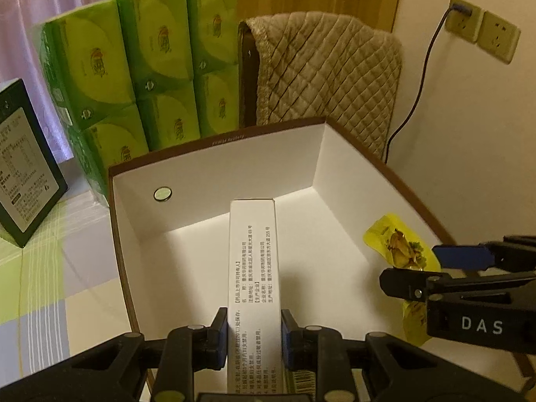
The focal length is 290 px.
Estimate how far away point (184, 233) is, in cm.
34.1
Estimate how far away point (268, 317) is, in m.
0.134
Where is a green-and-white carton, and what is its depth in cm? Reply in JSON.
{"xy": [8, 181], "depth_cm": 26.6}
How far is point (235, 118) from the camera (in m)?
0.433
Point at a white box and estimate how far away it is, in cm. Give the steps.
Location: (254, 323)
Edge pixels: (228, 297), (280, 296)
Apparent size = √((280 − 228)² + (297 − 296)²) = 52 px
Actual size ≈ 2.5 cm
Depth = focal length × actual size / apparent size = 290 × 2.5 / 52 = 13.9 cm
